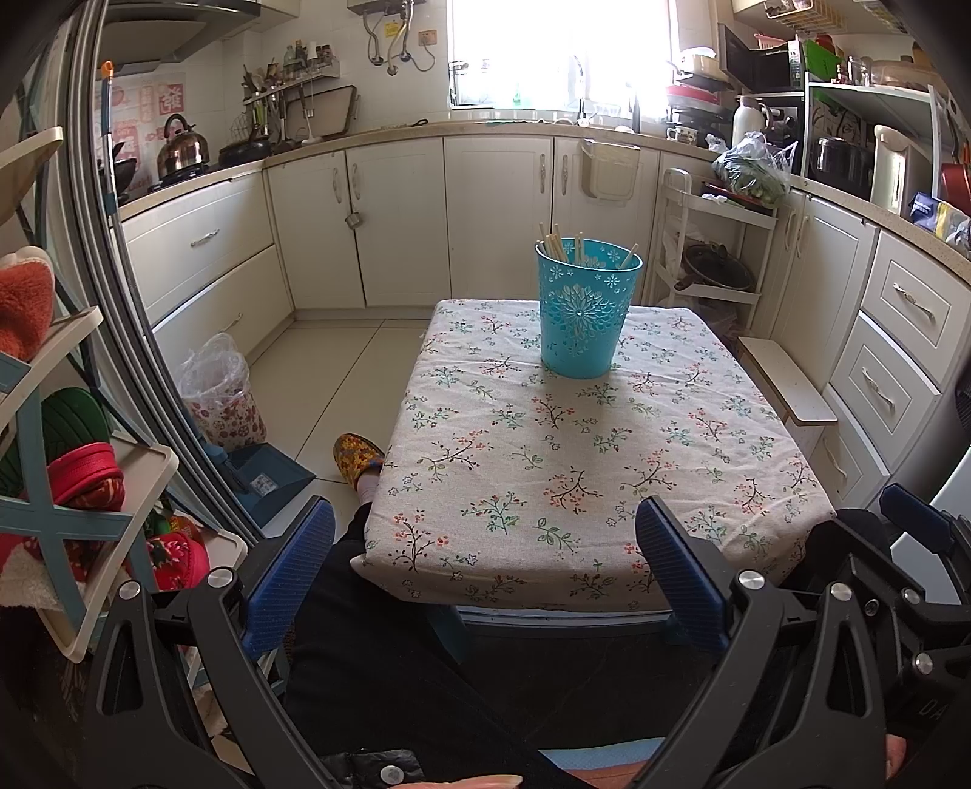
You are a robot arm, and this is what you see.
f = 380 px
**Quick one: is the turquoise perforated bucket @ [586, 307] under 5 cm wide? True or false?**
false

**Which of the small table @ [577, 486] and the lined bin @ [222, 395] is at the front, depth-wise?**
The small table, it seems.

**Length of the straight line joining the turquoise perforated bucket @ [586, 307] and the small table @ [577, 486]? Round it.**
About 20 cm, straight-line.

